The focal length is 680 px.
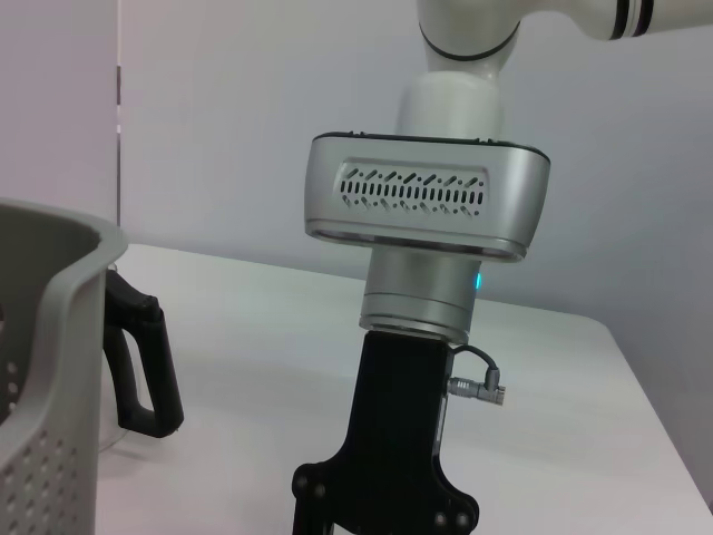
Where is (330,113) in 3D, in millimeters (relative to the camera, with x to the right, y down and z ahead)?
(-22, -181, 773)

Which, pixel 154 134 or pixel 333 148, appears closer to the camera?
pixel 333 148

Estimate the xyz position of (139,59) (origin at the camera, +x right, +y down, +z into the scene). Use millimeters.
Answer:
(-237, -241, 775)

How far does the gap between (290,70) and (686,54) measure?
0.415 m

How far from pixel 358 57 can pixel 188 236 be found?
29.8cm

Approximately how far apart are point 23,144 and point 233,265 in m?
0.256

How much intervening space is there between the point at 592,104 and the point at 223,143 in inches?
16.25

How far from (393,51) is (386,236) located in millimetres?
509

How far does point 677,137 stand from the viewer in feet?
2.391

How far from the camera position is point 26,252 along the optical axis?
28.8cm

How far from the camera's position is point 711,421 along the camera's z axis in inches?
32.72

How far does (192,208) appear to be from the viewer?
2.721 ft

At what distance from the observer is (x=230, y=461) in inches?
17.93

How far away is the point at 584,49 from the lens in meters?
0.712

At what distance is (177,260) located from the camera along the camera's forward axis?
0.804 meters

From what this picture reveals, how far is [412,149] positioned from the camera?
0.288m

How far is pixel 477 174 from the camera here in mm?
280

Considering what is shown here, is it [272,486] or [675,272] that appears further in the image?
[675,272]

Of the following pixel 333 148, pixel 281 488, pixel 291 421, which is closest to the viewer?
pixel 333 148

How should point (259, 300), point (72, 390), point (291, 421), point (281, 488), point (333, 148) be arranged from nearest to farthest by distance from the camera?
point (72, 390), point (333, 148), point (281, 488), point (291, 421), point (259, 300)

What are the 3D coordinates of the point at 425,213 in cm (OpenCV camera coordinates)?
(3.2, -2.5, 28.5)

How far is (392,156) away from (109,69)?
1.935ft

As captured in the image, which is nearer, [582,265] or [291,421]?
[291,421]
